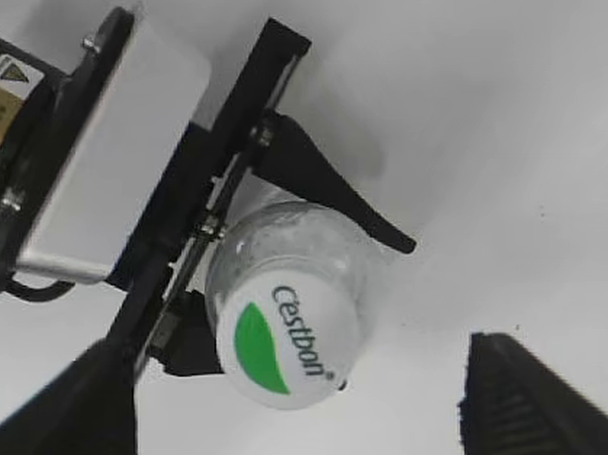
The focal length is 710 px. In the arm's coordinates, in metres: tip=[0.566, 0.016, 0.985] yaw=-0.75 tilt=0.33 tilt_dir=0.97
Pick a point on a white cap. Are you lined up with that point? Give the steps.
White cap: at (289, 332)
Where the gripper would land: (309, 340)
Offset right in the image ≈ -0.005 m
Offset up in the image ≈ 0.002 m
Image right, in the arm's axes = (cos(yaw), sin(yaw)) = (cos(-0.75), sin(-0.75)) = (0.732, -0.682)
Image up, in the arm's axes = (-sin(yaw), cos(yaw)) = (0.682, 0.732)
Move = offset right × image right + offset up × image up = -0.005 × (0.732, -0.682) + 0.002 × (0.682, 0.732) = (-0.002, 0.005) m
Goal = tip + move = (0.566, 0.016) + (-0.002, 0.005) = (0.564, 0.021) m
Length of the move = √((-0.002)² + 0.005²) = 0.005 m
Lined up (within 0.02 m)? 0.005 < 0.02, so yes
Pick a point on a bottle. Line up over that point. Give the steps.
Bottle: at (296, 271)
Where the gripper would land: (309, 340)
Offset right in the image ≈ -0.003 m
Offset up in the image ≈ 0.015 m
Image right, in the arm's axes = (cos(yaw), sin(yaw)) = (cos(-0.75), sin(-0.75)) = (0.732, -0.682)
Image up, in the arm's axes = (-sin(yaw), cos(yaw)) = (0.682, 0.732)
Move = offset right × image right + offset up × image up = -0.003 × (0.732, -0.682) + 0.015 × (0.682, 0.732) = (0.008, 0.013) m
Goal = tip + move = (0.566, 0.016) + (0.008, 0.013) = (0.574, 0.029) m
Length of the move = √(0.008² + 0.013²) = 0.015 m
Lined up before moving (within 0.02 m)? 0.015 < 0.02, so yes
